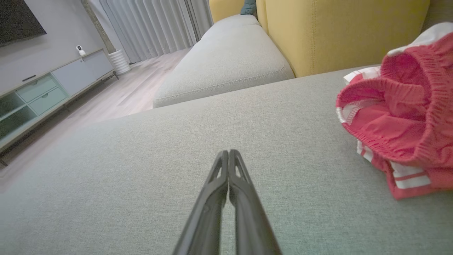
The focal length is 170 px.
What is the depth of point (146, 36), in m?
3.442
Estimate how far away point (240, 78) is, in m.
0.604
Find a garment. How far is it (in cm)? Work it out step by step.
Position in the image: (395, 99)
Opposite edges: (394, 49), (394, 197)
Size in the image = 197 - 49 = 148 px
True size ≈ 14.7 cm
Depth = focal length × true size / size in the image = 170 × 14.7 / 148 = 16.9 cm
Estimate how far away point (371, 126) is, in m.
0.176
